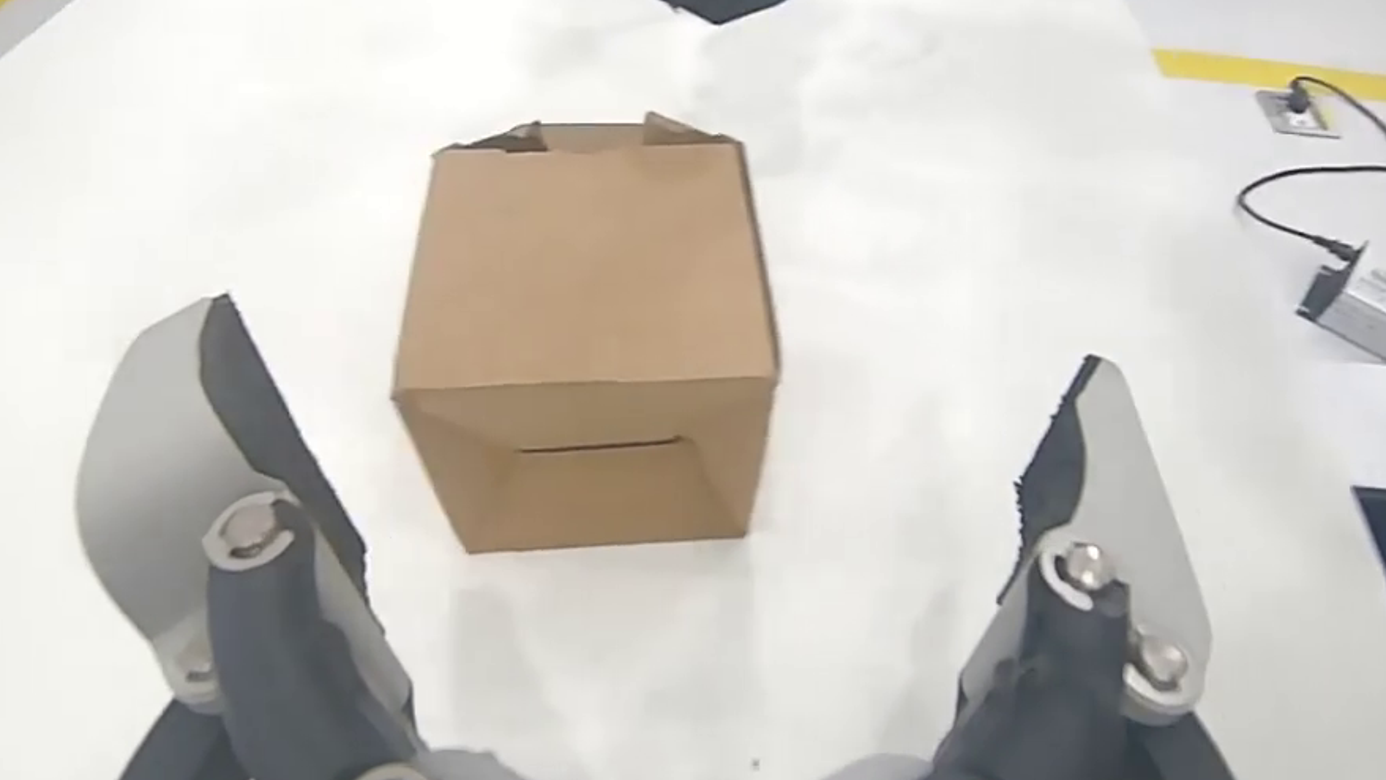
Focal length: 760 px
check: width of the cardboard box at (x=588, y=360) < 4 inches? Yes or no? Answer: Yes.
What is the real-world size of the cardboard box at (x=588, y=360) at its longest? Answer: It's about 4.5 inches long.
